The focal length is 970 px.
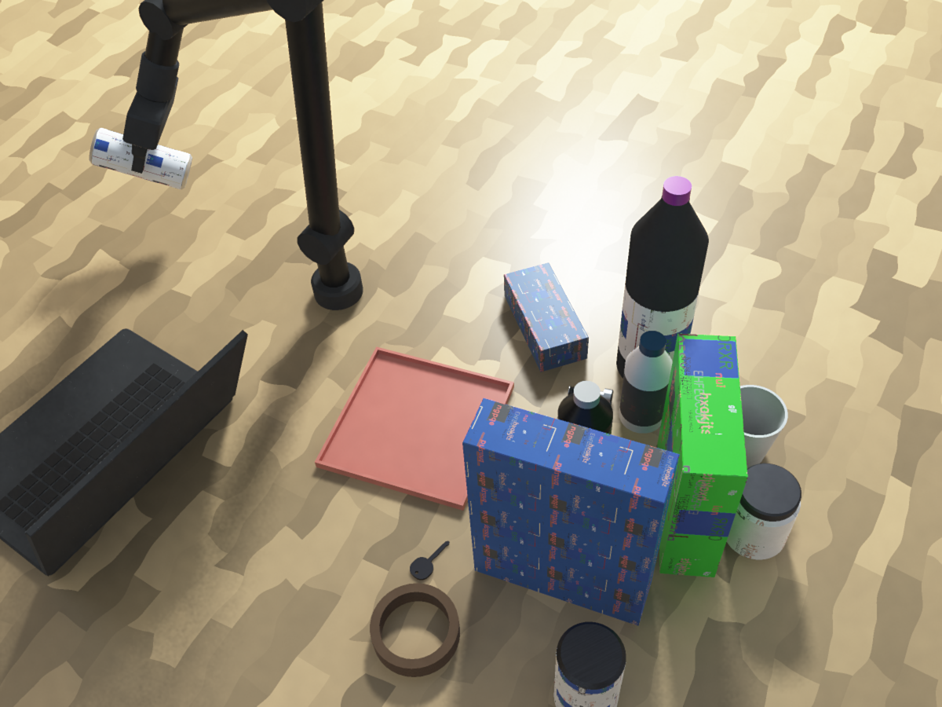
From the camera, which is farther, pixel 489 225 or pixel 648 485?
pixel 489 225

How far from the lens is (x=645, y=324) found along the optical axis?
3.818 feet

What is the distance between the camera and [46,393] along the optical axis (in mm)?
1287

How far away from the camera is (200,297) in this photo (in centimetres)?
140.1

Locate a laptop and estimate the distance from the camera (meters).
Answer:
(93, 430), 1.245 meters

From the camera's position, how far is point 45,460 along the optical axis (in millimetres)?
1219

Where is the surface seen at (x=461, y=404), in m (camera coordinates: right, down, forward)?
(-0.013, 0.066, 1.255)

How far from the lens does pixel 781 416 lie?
3.727 feet

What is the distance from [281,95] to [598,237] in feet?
2.109

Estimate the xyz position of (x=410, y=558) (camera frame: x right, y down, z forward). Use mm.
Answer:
(-70, 237, 1125)

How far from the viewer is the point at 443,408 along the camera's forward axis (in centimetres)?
125.3

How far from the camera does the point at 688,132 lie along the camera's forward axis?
1.581 m

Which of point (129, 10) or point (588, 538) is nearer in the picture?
point (588, 538)

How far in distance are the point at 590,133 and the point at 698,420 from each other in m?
0.754

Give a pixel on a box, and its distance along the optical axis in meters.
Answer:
(703, 452), 0.945 meters

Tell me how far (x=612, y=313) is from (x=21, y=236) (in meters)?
0.912

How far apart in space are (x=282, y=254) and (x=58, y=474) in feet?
1.475

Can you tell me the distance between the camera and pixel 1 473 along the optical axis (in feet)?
3.974

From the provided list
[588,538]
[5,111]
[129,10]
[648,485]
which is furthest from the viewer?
[129,10]
